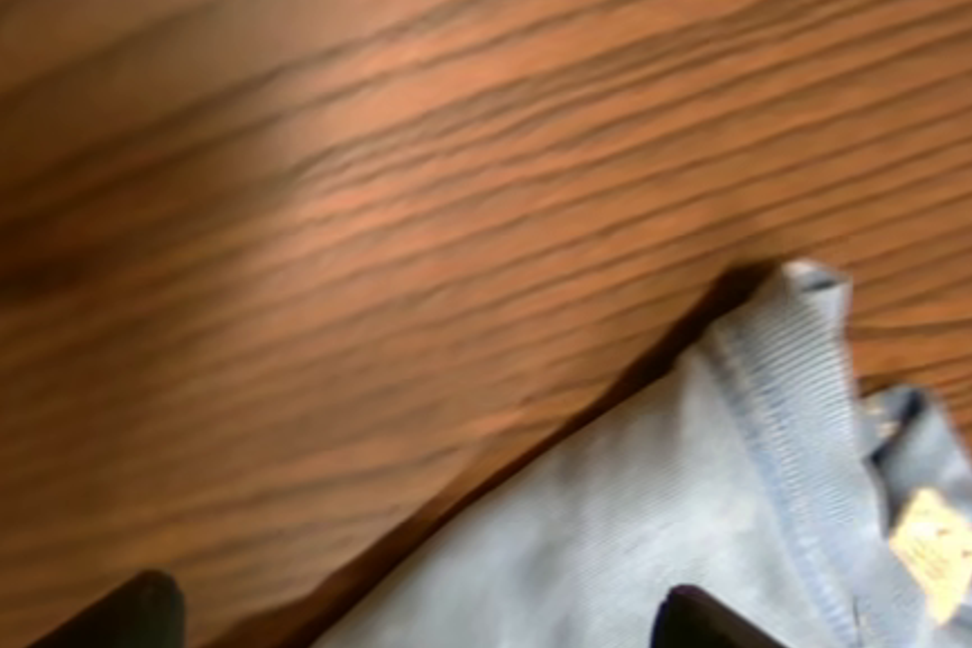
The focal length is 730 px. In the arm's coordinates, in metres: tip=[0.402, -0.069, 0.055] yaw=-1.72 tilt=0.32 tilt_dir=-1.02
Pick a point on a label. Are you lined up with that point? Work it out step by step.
Label: pixel (939, 543)
Going straight down, the gripper lands at: (345, 439)
Error right in the picture ≈ 0.134 m
Error up in the picture ≈ -0.026 m
Picture right, in the arm's axes = (cos(yaw), sin(yaw)) = (cos(-1.72), sin(-1.72)) = (-0.149, -0.989)
Picture up, in the arm's axes = (-sin(yaw), cos(yaw)) = (0.989, -0.149)
Move = error right × picture right + error up × picture up = 0.134 × (-0.149, -0.989) + (-0.026) × (0.989, -0.149) = (-0.046, -0.129) m
New position = tip + move = (0.402, -0.069) + (-0.046, -0.129) = (0.356, -0.198) m
Length of the move = √((-0.046)² + (-0.129)²) = 0.137 m
Lined up (within 0.02 m)? 0.137 ≥ 0.02, so no
